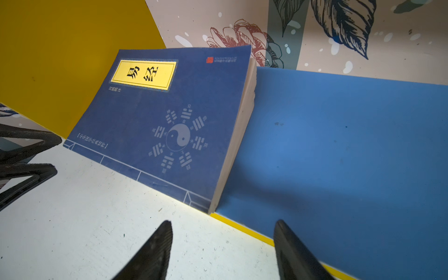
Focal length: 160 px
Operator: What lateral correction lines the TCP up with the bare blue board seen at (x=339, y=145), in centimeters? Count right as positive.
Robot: 11.7
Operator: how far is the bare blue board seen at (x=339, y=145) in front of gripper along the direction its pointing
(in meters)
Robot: 0.073
